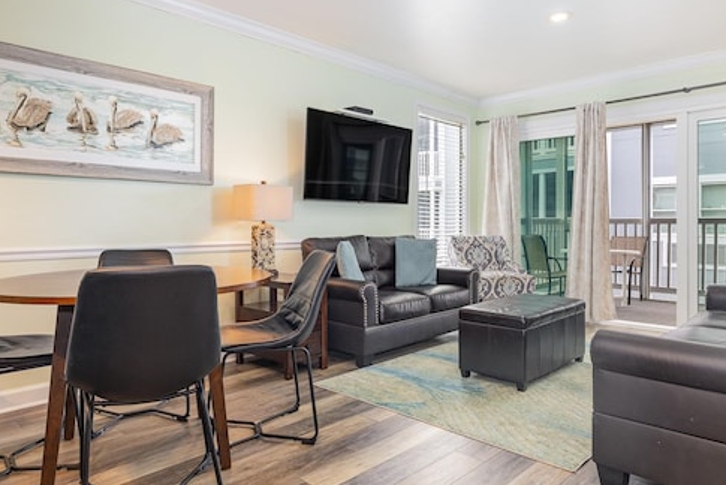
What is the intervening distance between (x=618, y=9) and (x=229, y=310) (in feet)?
12.0

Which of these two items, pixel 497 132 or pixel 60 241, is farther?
pixel 497 132

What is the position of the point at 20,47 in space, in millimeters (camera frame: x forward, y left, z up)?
(2874, 1964, 1124)

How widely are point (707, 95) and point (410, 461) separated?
14.7ft

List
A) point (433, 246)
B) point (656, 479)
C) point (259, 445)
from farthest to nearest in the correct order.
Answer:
point (433, 246), point (259, 445), point (656, 479)

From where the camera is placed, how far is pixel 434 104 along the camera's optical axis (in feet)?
18.5

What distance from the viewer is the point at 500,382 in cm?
324

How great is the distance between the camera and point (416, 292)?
13.7ft

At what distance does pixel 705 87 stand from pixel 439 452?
4.34 metres

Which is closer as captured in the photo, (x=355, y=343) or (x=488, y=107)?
(x=355, y=343)

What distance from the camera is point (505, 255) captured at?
5.42m

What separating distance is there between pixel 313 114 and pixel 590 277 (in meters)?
3.33

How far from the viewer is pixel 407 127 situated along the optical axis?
529cm

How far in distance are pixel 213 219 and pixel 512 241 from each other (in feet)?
11.7

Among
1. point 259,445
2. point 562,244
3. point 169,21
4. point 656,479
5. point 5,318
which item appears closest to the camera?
point 656,479

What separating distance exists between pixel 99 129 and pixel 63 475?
2.04 m

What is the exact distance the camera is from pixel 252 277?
239 cm

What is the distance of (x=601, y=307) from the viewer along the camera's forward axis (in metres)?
5.10

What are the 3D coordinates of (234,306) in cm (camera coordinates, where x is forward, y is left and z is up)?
(386, 99, -49)

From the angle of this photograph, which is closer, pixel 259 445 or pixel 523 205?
pixel 259 445

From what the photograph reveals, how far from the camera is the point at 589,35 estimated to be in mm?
3972

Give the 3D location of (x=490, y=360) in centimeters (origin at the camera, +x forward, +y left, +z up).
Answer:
(319, -83, -76)

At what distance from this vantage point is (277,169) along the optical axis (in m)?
4.19
